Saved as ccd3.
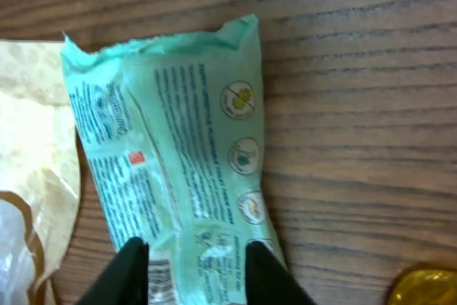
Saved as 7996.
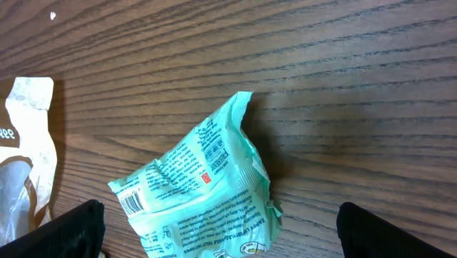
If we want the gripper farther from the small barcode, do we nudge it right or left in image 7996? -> right
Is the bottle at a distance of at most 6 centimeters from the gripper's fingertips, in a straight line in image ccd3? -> No.
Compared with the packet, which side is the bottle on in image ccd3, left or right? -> right
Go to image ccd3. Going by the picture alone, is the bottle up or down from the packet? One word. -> down
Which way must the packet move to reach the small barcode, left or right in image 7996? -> left
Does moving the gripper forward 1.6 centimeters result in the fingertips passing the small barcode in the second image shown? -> No.
